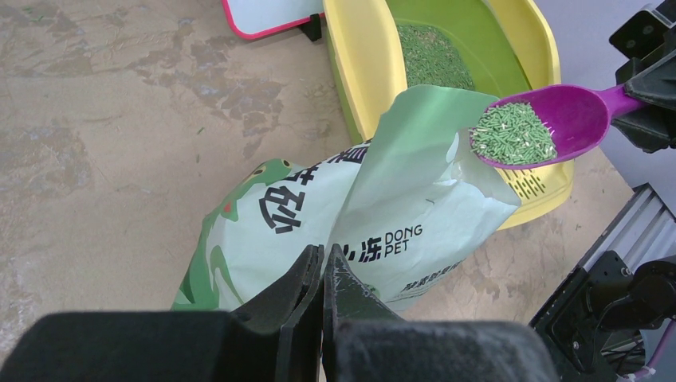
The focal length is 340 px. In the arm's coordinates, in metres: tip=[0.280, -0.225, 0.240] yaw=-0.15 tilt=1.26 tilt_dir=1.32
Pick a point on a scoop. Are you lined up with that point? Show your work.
Scoop: at (578, 111)
Going straight down, the gripper lands at: (263, 304)
Offset right in the picture ≈ 0.206 m
Offset up in the picture ≈ 0.131 m
Picture right, in the arm's axes = (cos(yaw), sin(yaw)) = (cos(-0.15), sin(-0.15)) = (0.989, -0.149)
Picture up, in the arm's axes = (-sin(yaw), cos(yaw)) = (0.149, 0.989)
Move = offset right × picture right + offset up × picture up = 0.206 × (0.989, -0.149) + 0.131 × (0.149, 0.989) = (0.223, 0.099) m
Goal = tip + move = (0.280, -0.225) + (0.223, 0.099) = (0.503, -0.126) m
Distance to move = √(0.223² + 0.099²) = 0.244 m
Lined up (within 0.02 m)? 0.244 ≥ 0.02, so no
